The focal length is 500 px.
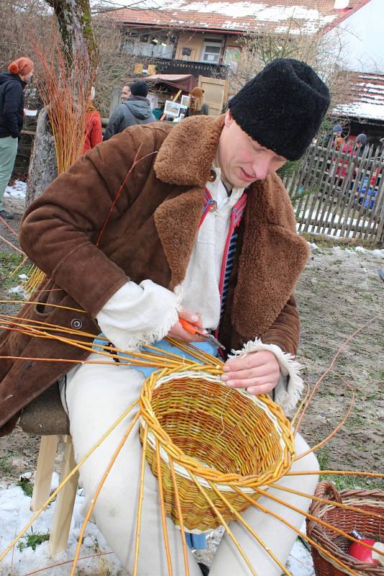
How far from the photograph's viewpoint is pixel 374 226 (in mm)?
8508

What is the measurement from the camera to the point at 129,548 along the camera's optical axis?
3.72 feet

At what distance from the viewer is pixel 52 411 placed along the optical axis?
4.74 ft

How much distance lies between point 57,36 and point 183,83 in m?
13.4

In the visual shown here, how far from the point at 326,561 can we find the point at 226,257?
1.03m

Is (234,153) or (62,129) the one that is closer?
(234,153)

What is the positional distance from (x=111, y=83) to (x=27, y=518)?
1053 cm

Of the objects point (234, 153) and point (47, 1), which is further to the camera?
point (47, 1)

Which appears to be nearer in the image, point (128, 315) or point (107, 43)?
point (128, 315)

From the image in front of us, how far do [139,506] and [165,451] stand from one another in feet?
0.50

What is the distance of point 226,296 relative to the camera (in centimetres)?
171

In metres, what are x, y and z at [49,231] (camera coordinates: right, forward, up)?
(-0.38, 1.35, 0.15)

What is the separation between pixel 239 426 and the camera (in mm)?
1342

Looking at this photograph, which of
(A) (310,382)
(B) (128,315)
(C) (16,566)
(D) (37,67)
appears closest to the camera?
(B) (128,315)

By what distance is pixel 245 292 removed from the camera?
1636 mm

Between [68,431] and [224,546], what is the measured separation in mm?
544

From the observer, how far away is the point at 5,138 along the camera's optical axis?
18.2ft

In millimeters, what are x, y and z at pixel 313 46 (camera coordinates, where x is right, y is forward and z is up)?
(2397, 9852, 4745)

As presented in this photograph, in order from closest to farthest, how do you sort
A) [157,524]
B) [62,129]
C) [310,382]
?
[157,524], [62,129], [310,382]

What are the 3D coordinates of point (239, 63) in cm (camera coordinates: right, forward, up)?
(143, 1497, 672)

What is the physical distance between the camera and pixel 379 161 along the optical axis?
852 cm

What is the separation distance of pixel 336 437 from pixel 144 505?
2092mm

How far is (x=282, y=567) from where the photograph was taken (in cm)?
88
